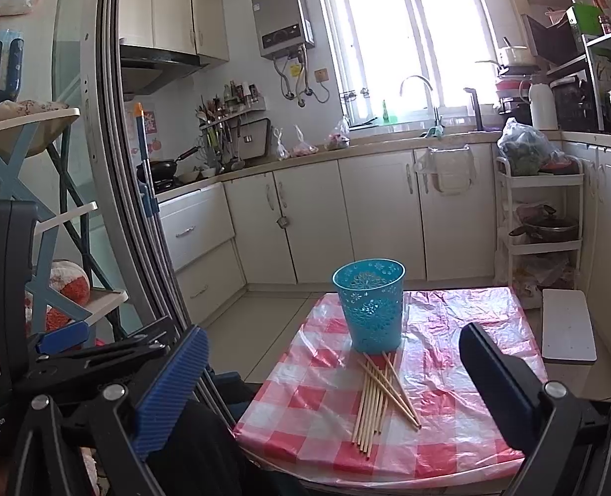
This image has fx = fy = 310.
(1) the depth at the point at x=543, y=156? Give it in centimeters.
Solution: Looks like 82.3 centimeters.
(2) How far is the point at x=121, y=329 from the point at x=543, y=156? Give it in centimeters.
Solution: I'd say 138.5 centimeters.
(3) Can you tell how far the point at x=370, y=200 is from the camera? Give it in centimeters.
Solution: Approximately 142.3 centimeters.
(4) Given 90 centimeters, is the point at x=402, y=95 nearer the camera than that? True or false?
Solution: False
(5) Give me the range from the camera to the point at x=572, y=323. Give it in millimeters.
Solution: 604 millimeters.
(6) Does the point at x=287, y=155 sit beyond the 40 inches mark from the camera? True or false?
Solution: True
